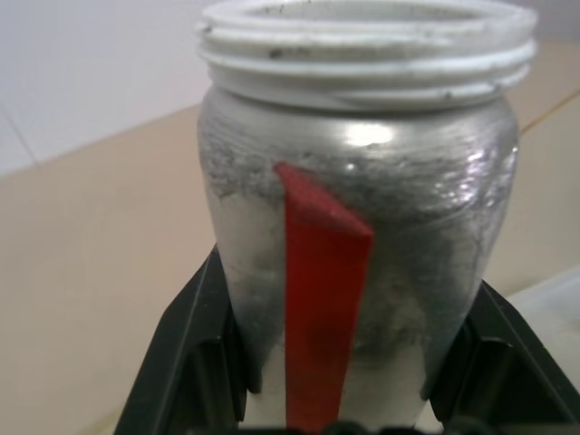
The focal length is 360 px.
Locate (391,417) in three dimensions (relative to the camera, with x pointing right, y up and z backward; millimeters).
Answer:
(20, -39, -70)

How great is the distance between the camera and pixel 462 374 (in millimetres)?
64

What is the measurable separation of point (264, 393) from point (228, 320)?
0.73 inches

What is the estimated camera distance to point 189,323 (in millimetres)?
62

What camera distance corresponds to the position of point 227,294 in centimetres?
6.8

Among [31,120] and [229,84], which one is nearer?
[229,84]

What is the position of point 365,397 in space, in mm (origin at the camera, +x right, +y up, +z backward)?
(14, -32, -64)

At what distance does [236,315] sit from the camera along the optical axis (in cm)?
6.4

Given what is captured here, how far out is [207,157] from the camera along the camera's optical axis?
0.191 feet

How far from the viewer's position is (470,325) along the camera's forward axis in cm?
6.3

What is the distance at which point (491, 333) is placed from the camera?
6.1 cm

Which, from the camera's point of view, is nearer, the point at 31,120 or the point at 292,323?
the point at 292,323

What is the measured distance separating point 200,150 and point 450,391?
0.06 m

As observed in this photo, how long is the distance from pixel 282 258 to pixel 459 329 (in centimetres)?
3.5

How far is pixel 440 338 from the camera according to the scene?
6.0cm

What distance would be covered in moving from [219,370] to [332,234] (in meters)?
0.03

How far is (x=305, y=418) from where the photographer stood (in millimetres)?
68

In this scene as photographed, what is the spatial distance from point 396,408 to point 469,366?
1.6 cm

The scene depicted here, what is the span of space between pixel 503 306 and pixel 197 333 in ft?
0.18

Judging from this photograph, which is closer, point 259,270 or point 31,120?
point 259,270

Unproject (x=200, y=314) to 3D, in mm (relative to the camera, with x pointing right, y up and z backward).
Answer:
(-16, -17, -64)
